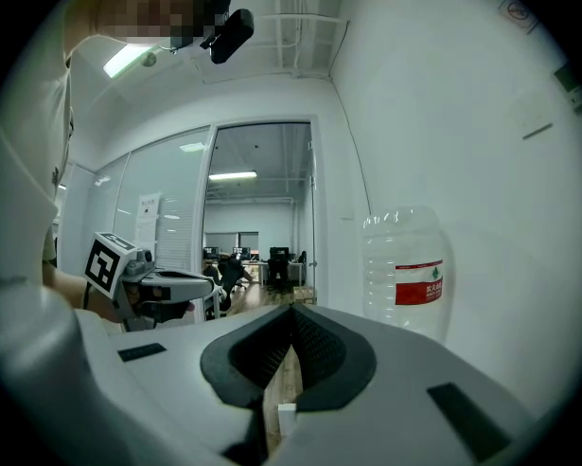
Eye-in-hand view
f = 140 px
the bottle depth estimate ... 27.8 centimetres
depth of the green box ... Not in this picture
the point at (387, 180) distance from lens ... 59.6 centimetres
